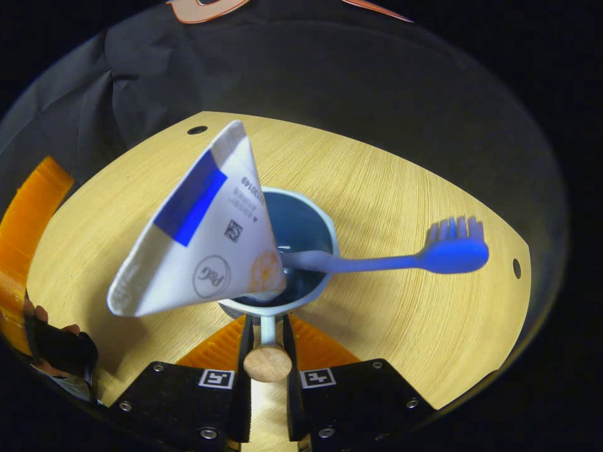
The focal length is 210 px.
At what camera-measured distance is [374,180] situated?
31.4 centimetres

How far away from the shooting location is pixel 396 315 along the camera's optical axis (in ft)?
0.61

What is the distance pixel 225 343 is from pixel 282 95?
0.48 meters

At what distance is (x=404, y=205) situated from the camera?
282mm

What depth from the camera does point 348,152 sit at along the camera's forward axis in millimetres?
359

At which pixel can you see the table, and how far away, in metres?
(394, 339), 0.168 metres

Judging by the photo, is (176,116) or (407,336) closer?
(407,336)

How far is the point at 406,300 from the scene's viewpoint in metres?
0.20

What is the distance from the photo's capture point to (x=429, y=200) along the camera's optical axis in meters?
0.30

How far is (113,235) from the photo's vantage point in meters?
0.22

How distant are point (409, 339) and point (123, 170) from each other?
24.75 inches

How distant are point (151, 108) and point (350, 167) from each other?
0.73 metres

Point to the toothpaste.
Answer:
[203,235]

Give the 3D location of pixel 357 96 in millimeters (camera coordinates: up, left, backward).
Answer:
(265, -118, -288)

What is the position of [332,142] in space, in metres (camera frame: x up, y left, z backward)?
(0.193, -0.070, -0.379)

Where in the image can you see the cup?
(294, 245)

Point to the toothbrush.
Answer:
(398, 262)

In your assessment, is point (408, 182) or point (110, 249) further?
point (408, 182)

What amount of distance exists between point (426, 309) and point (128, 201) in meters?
0.50

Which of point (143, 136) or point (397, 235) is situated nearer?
point (397, 235)

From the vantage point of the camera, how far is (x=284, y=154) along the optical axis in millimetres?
341
